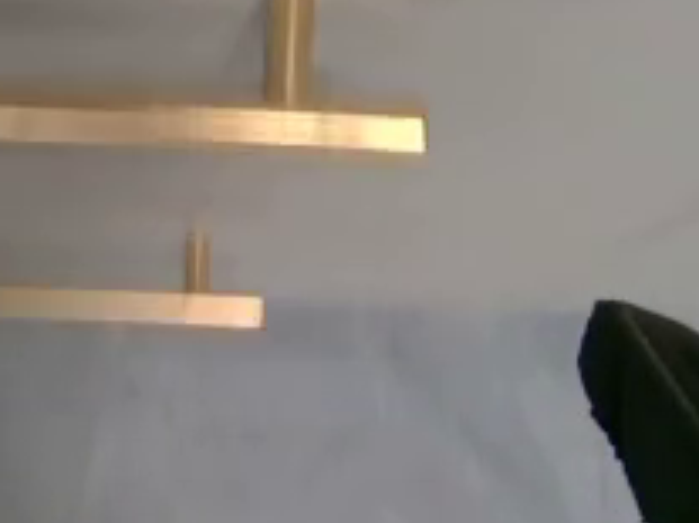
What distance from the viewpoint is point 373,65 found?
316 mm

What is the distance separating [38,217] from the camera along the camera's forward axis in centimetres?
45.9

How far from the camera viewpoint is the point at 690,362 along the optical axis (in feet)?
0.39

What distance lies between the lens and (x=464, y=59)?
316mm

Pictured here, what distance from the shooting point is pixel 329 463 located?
657mm

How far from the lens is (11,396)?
615mm

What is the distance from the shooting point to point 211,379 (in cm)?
63.9
